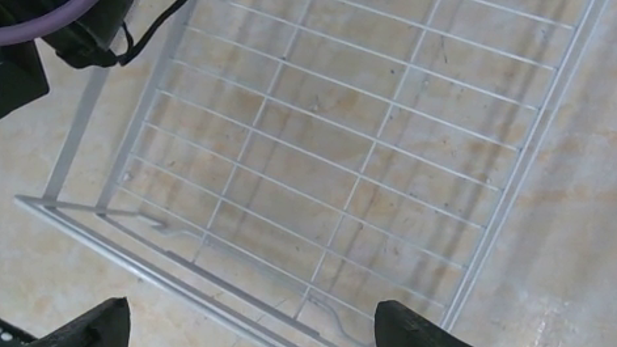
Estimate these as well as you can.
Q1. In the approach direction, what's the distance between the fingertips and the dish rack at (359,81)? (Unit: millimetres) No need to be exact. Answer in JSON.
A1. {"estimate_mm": 255}

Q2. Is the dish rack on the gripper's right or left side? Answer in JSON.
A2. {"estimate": "right"}

